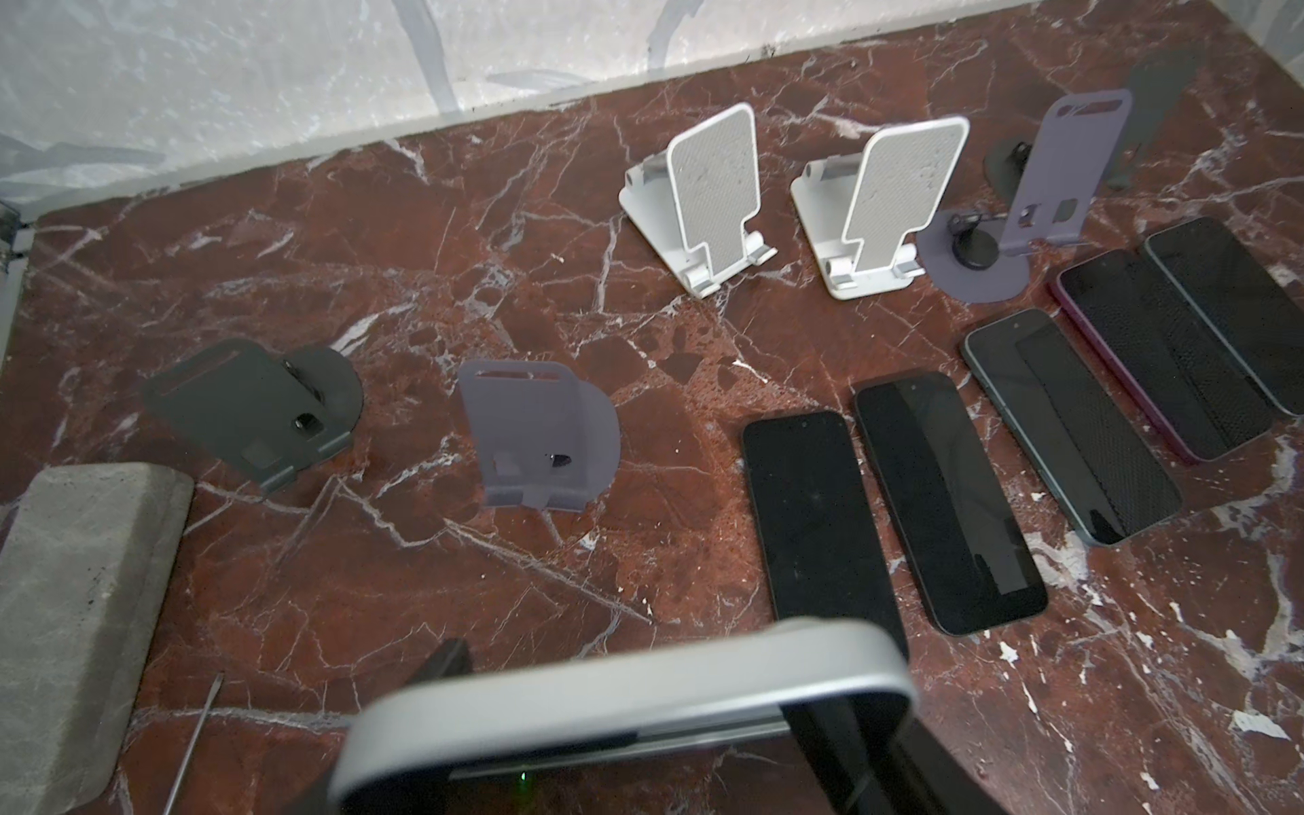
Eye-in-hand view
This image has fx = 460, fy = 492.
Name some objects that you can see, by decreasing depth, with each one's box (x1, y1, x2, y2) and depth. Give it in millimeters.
- purple phone stand: [916, 89, 1131, 303]; 349 mm
- black smartphone: [1051, 250, 1273, 463]; 332 mm
- white phone stand: [791, 116, 969, 300]; 299 mm
- black smartphone: [962, 309, 1182, 545]; 293 mm
- white phone stand: [619, 103, 776, 298]; 291 mm
- black smartphone: [742, 412, 908, 659]; 279 mm
- black smartphone: [855, 372, 1048, 636]; 273 mm
- dark green phone stand: [141, 338, 363, 492]; 265 mm
- purple phone stand: [458, 361, 620, 512]; 235 mm

